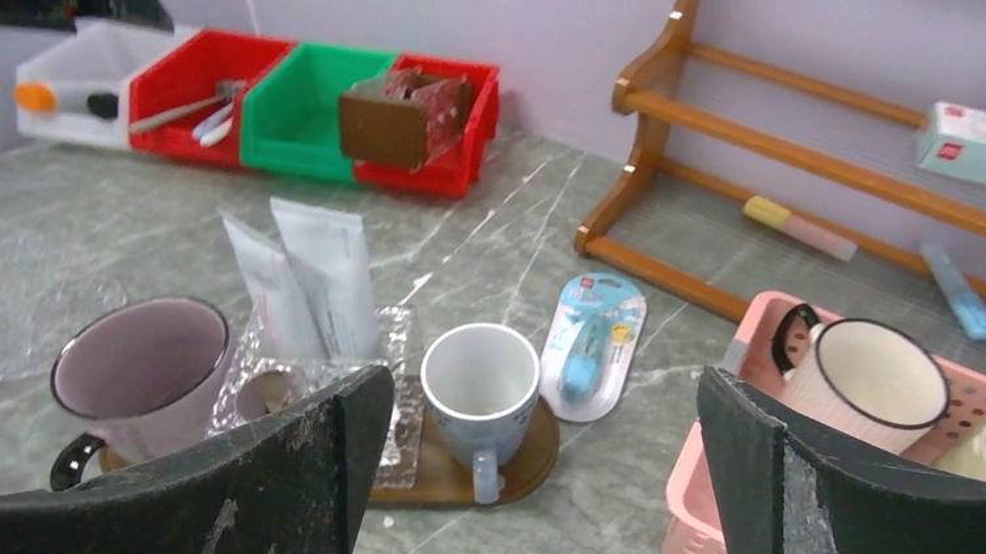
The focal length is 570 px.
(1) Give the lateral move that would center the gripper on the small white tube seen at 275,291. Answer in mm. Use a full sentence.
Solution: I need to move sideways to line up with the small white tube seen at 275,291, and the move is 151 millimeters to the left.
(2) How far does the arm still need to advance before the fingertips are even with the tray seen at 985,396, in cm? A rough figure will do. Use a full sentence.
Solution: Along the gripper's pointing direction, the tray seen at 985,396 lies ahead of the fingertips by 13 centimeters.
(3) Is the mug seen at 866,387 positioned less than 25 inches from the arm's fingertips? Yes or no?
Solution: Yes
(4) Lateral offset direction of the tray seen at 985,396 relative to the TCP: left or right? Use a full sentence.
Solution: Relative to the end effector, the tray seen at 985,396 falls on the right.
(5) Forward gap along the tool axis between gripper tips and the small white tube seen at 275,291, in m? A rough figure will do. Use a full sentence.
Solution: The fingertips would draw even with the small white tube seen at 275,291 after a forward move of 0.12 meters.
